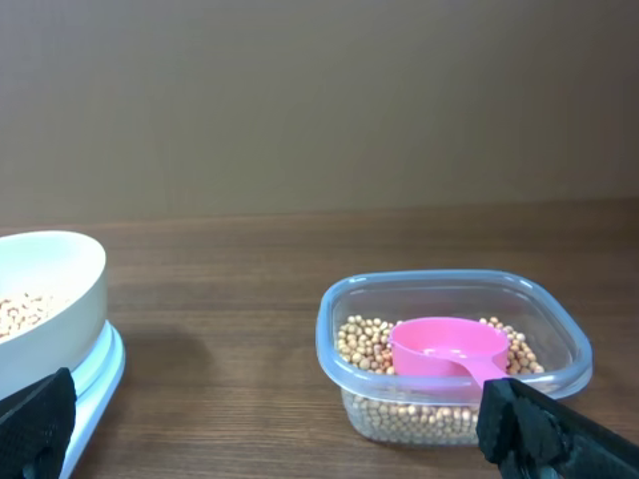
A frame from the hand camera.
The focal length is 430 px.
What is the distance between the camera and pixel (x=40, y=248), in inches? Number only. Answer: 14.1
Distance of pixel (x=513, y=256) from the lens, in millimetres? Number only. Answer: 500
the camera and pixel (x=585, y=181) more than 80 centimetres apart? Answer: nope
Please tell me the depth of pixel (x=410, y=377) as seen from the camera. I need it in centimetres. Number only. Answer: 24.4
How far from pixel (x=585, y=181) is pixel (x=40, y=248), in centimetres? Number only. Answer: 66.6
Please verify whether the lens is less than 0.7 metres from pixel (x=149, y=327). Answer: yep
